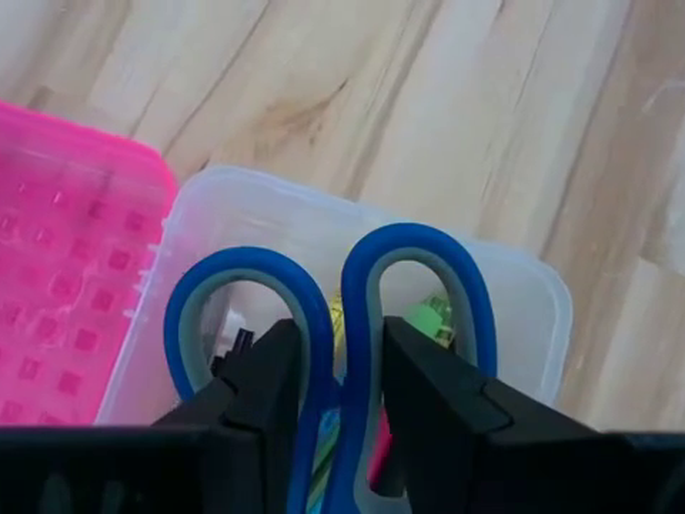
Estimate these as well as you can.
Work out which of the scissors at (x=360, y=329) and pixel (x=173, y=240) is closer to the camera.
The scissors at (x=360, y=329), I think.

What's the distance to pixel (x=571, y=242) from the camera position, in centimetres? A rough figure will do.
The depth is 19 cm.

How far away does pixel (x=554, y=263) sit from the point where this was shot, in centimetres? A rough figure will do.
That's 19 cm.

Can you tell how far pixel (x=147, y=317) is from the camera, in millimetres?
It's roughly 147 mm from the lens.

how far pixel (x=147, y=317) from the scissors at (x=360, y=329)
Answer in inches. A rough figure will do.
Around 3 in.

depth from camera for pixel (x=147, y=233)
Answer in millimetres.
Approximately 182 mm.

